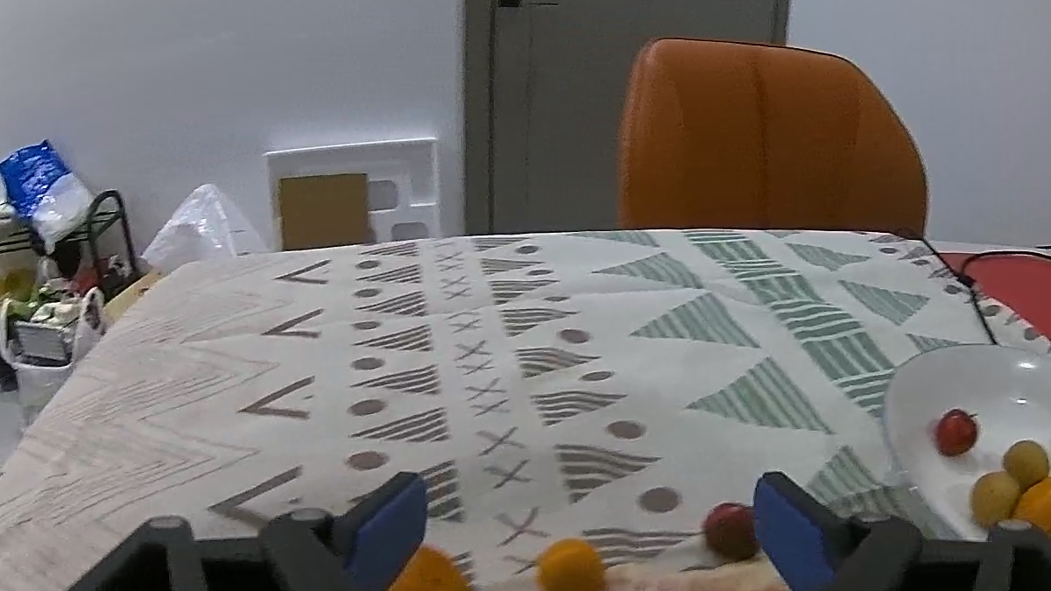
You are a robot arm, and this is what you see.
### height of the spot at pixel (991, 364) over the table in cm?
3 cm.

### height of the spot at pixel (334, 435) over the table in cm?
0 cm.

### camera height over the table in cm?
20 cm.

